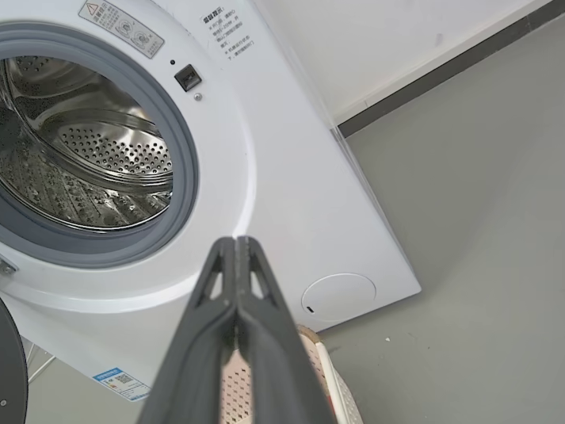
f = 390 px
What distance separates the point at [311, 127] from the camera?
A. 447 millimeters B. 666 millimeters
A.
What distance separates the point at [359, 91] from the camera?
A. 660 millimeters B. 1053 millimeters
B.
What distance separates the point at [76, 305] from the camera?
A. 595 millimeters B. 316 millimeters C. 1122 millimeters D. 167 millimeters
A.
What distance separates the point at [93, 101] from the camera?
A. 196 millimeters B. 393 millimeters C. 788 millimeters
C.
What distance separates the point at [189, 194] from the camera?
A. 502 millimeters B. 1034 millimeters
A.
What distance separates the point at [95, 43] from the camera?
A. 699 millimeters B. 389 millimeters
B.
